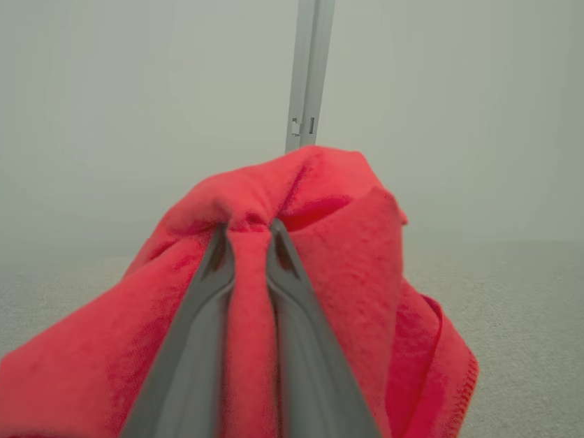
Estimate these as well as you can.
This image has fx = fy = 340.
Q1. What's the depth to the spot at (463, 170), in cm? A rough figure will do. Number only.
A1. 89

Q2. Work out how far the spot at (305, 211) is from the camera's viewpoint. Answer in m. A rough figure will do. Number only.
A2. 0.11

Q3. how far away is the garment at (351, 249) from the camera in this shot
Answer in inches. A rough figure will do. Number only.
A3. 4

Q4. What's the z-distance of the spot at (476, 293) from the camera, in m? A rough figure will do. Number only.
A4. 0.45

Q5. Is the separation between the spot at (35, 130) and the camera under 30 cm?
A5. No.

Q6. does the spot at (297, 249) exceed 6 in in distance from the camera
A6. No.

